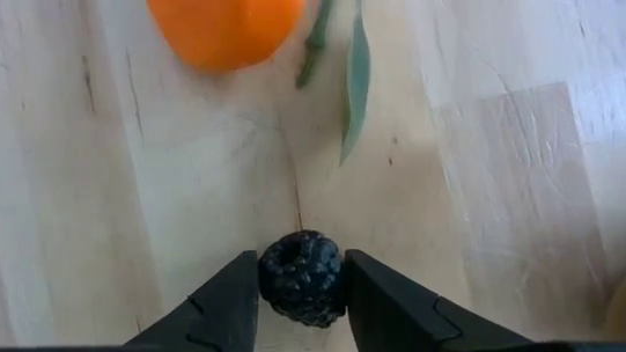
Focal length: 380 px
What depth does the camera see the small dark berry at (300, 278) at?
Its depth is about 9.0 cm.

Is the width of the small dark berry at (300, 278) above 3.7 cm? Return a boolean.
false

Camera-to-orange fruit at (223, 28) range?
The depth is 8.1 cm.

